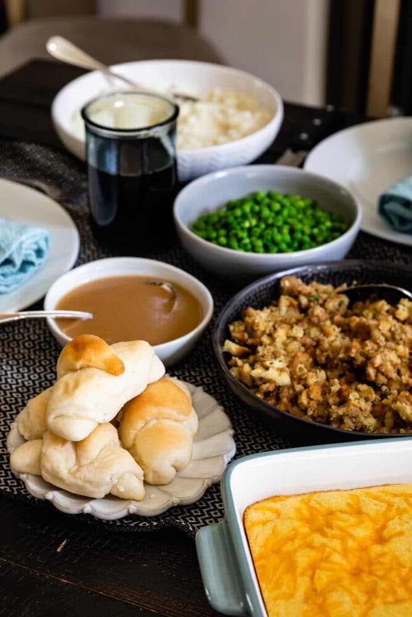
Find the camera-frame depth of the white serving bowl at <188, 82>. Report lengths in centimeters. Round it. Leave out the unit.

128

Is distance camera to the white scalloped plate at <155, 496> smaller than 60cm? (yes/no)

no

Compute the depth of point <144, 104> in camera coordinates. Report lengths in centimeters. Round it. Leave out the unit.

106

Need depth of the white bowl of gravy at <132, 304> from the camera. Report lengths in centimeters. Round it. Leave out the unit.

93

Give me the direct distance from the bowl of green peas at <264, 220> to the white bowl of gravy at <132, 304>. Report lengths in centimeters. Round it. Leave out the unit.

16

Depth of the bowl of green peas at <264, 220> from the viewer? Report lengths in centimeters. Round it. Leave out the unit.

101

